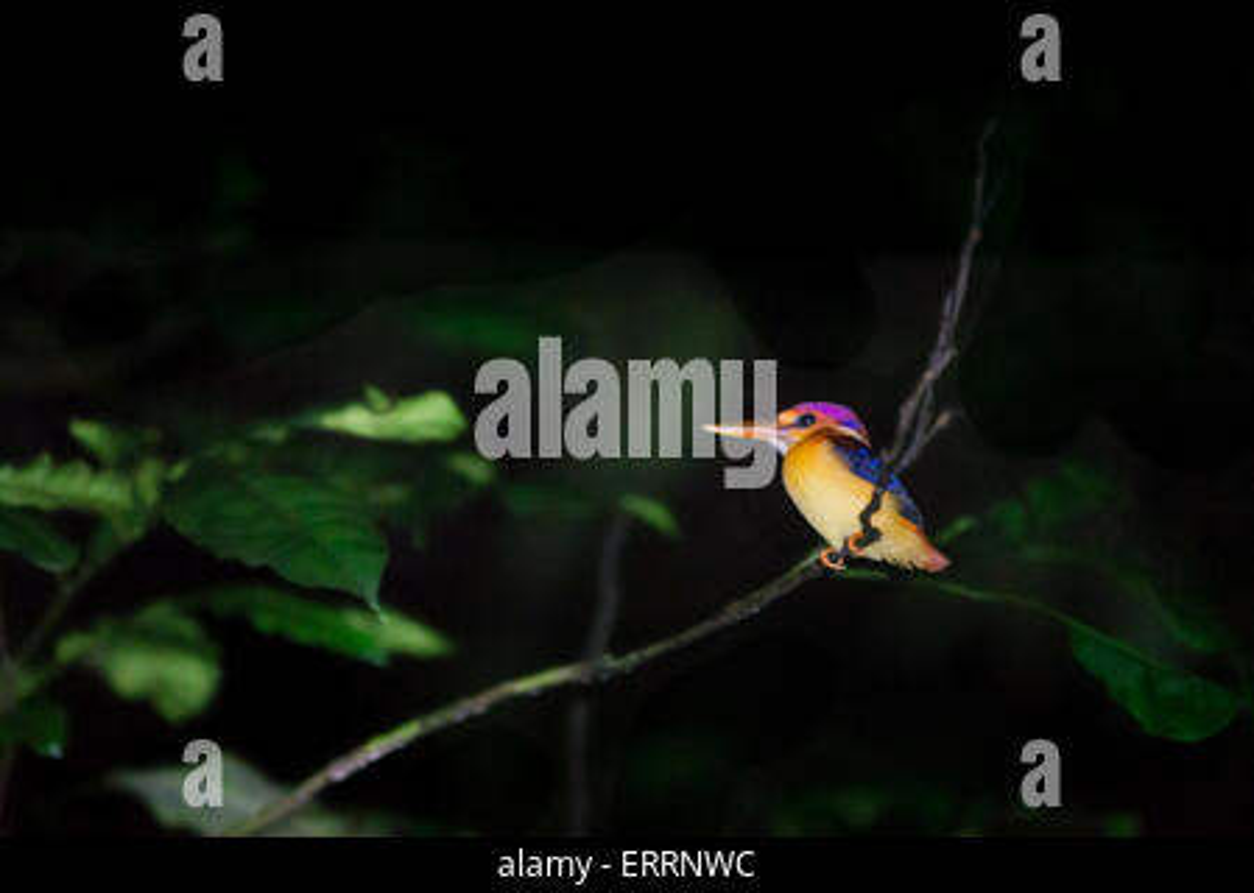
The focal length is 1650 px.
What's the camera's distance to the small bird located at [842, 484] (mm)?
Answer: 629 mm
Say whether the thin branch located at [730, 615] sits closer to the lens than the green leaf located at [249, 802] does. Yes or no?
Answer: yes
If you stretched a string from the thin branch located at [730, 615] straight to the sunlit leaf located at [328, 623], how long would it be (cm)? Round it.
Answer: 17 cm
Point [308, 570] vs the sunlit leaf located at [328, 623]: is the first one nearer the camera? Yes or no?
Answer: yes
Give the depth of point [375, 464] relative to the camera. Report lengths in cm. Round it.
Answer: 72 cm
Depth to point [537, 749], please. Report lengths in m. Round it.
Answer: 0.75 m
